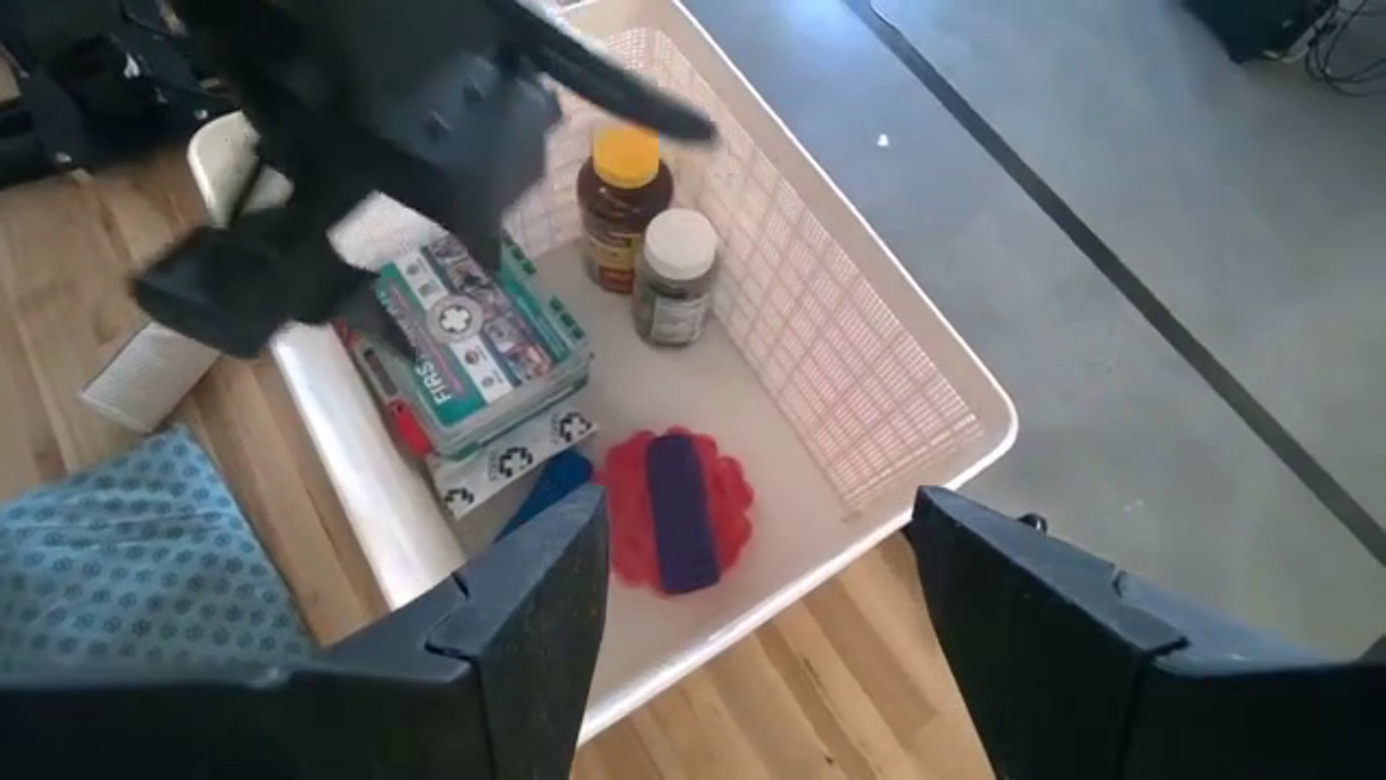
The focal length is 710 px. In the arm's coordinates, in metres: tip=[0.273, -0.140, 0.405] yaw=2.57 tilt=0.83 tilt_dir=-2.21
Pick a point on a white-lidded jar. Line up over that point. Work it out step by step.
White-lidded jar: at (676, 271)
Going straight down, the gripper lands at: (693, 659)
Error right in the picture ≈ -0.008 m
Error up in the picture ≈ 0.268 m
Picture right, in the arm's axes = (cos(yaw), sin(yaw)) = (cos(2.57), sin(2.57)) = (-0.841, 0.541)
Picture up, in the arm's axes = (-sin(yaw), cos(yaw)) = (-0.541, -0.841)
Move = error right × picture right + error up × picture up = -0.008 × (-0.841, 0.541) + 0.268 × (-0.541, -0.841) = (-0.138, -0.230) m
Target = tip + move = (0.273, -0.140) + (-0.138, -0.230) = (0.135, -0.370) m
Length of the move = √((-0.138)² + (-0.230)²) = 0.268 m
Lined up before the move (within 0.02 m)? 0.268 ≥ 0.02, so no
